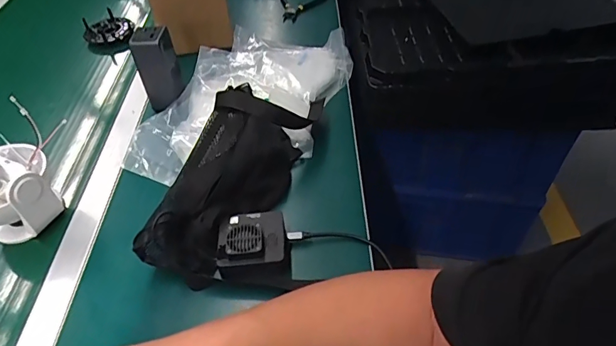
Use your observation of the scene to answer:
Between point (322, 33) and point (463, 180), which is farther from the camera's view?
point (463, 180)

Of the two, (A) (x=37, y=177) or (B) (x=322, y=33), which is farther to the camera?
(B) (x=322, y=33)

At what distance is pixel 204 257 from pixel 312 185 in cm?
21.5

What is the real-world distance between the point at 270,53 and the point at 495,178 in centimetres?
69.8

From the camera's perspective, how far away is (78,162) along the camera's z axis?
69.7cm

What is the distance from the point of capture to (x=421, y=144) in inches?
39.88

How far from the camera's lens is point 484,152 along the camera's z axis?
1.072 m

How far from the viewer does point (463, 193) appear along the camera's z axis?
3.874ft

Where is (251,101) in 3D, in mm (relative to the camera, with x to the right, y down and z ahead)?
(-73, -94, 581)

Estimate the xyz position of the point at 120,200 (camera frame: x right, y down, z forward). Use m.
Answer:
(-0.251, 0.036, 0.595)

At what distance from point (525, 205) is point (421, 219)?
28.1cm

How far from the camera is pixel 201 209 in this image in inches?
20.31

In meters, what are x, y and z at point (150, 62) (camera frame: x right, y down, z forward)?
(-0.229, -0.161, 0.647)

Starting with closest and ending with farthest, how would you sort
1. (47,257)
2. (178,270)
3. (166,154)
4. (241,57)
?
(178,270)
(47,257)
(166,154)
(241,57)

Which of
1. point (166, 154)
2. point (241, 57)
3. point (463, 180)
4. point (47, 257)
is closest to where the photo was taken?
point (47, 257)

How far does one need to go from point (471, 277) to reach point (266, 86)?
458 millimetres

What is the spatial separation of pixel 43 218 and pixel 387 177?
774mm

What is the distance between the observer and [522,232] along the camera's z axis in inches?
49.96

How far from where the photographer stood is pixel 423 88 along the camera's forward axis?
85.5 centimetres

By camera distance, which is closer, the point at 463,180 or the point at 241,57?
the point at 241,57

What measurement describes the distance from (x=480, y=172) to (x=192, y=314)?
84.9cm

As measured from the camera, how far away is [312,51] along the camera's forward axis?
0.752 meters

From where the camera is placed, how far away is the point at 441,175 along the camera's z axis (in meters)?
1.129
